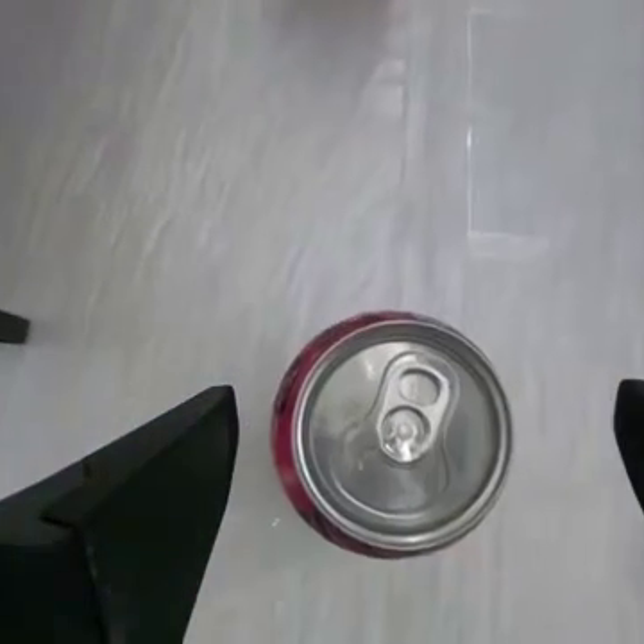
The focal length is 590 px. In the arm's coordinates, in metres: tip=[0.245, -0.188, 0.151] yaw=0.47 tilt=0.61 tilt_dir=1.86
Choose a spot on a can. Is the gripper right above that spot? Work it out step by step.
Can: pixel (390, 405)
Where the gripper would land: (388, 436)
Gap right in the picture ≈ 0.000 m
Gap up in the picture ≈ 0.008 m
Picture right, in the arm's axes = (cos(yaw), sin(yaw)) = (cos(0.47), sin(0.47)) = (0.892, 0.453)
Picture up, in the arm's axes = (-sin(yaw), cos(yaw)) = (-0.453, 0.892)
Move = gap right * picture right + gap up * picture up = 0.000 * (0.892, 0.453) + 0.008 * (-0.453, 0.892) = (-0.004, 0.007) m
New position = tip + move = (0.245, -0.188) + (-0.004, 0.007) = (0.241, -0.181) m
Distance to move = sqrt((-0.004)^2 + 0.007^2) = 0.008 m
Lined up (within 0.02 m)? 0.008 < 0.02, so yes
